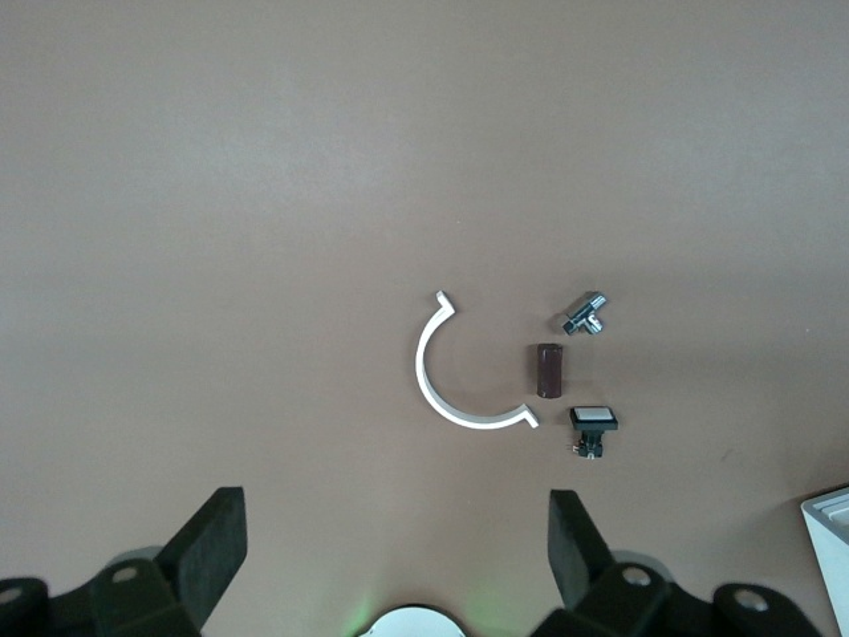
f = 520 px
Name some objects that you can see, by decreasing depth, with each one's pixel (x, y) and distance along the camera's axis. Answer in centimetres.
- white curved plastic part: [522, 413], 62.6 cm
- black plastic part: [592, 431], 61.9 cm
- dark brown cylinder: [549, 356], 60.3 cm

